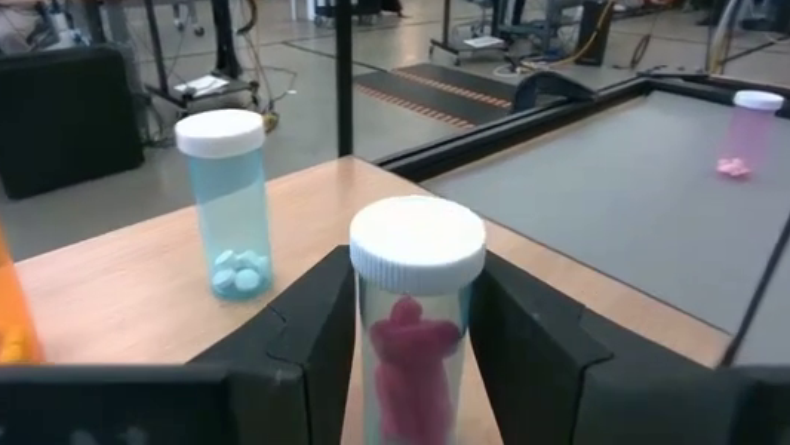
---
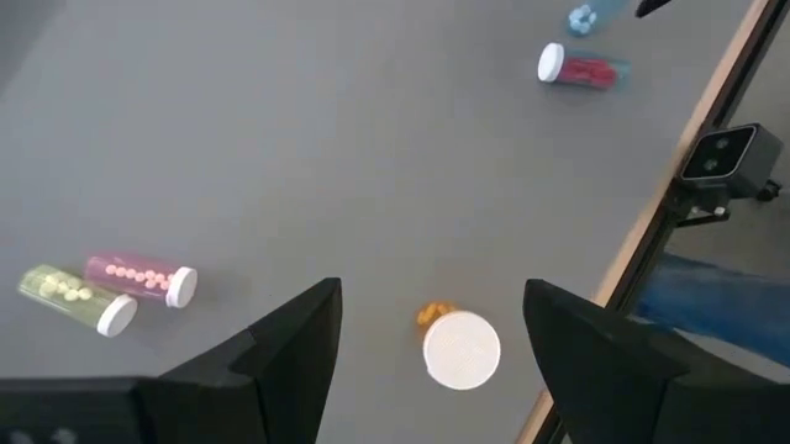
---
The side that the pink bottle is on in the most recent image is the left.
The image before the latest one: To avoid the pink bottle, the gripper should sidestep left.
